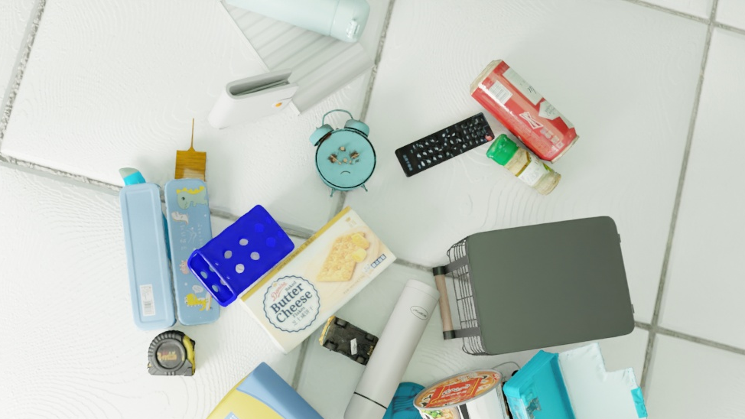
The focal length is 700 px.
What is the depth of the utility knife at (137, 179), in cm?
100.6
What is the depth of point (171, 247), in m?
0.97
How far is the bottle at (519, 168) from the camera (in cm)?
104.1
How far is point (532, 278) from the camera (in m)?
0.91
